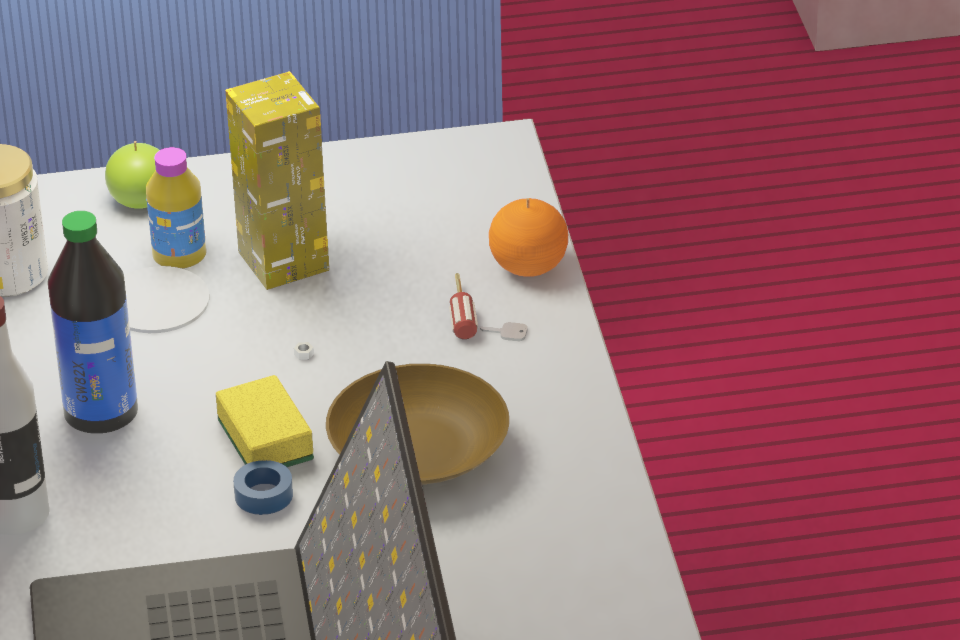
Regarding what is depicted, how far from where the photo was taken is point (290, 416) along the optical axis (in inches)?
117.81

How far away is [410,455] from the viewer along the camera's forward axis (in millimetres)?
2683

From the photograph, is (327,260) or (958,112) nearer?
(327,260)

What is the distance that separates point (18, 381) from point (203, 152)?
0.87 meters

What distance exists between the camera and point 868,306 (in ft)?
13.68

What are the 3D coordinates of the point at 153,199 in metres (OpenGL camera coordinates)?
(-0.310, 0.114, -3.183)

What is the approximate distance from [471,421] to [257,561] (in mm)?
262

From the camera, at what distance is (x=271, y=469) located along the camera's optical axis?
295.9cm

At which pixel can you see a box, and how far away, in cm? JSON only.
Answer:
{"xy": [278, 179], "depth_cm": 312.6}

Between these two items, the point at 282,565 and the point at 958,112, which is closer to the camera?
the point at 282,565

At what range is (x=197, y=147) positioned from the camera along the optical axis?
3.67m

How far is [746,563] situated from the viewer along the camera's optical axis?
379.8cm

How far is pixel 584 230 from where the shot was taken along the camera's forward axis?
4307 mm

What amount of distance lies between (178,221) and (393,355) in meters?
0.26

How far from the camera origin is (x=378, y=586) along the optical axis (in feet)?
8.77

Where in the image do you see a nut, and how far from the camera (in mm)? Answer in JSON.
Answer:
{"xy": [303, 350], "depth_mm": 3120}

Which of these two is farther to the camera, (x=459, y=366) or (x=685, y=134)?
(x=685, y=134)

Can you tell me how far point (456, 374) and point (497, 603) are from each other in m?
0.28

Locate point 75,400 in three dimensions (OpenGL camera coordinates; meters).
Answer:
(-0.364, -0.072, -3.014)
